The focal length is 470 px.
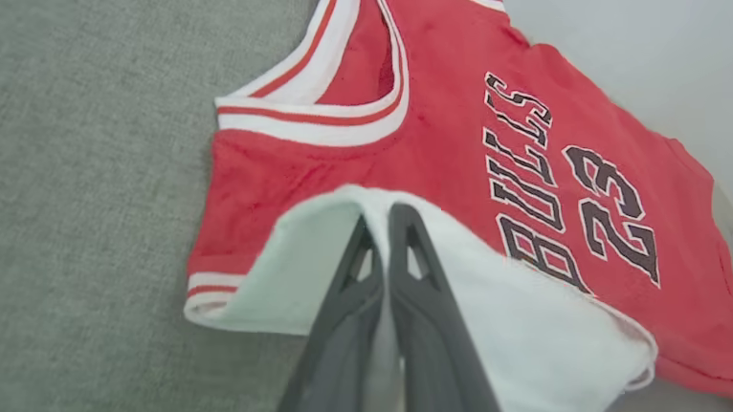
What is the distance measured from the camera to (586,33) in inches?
25.89

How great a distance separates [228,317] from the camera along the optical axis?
136 millimetres

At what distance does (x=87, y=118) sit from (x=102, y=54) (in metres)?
0.03

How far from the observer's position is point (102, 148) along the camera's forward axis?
0.476 ft

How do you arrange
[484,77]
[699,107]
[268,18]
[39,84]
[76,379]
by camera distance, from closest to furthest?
[76,379], [39,84], [268,18], [484,77], [699,107]

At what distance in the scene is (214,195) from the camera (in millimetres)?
157

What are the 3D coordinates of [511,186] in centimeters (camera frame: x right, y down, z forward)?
(8.0, -1.1, 25.2)

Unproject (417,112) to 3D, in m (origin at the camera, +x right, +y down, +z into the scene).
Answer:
(0.026, -0.049, 0.237)

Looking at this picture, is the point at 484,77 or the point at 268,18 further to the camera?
the point at 484,77

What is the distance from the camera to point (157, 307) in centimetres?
13.7

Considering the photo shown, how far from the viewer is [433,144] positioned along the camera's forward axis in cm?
23.3

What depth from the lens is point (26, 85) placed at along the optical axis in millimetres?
140

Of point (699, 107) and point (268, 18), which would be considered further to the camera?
point (699, 107)

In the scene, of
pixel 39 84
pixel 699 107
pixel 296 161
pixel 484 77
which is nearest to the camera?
pixel 39 84

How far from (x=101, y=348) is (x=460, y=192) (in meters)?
0.16

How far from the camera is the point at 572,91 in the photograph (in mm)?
376

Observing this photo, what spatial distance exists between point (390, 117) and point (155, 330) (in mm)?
136

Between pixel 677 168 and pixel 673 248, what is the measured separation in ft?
0.50

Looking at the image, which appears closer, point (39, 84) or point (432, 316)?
point (432, 316)

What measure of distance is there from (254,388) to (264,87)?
11.4 cm

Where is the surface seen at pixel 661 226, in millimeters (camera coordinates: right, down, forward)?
(218, 15, 331)

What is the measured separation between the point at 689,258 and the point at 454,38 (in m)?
0.25

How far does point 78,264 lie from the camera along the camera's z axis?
0.13m
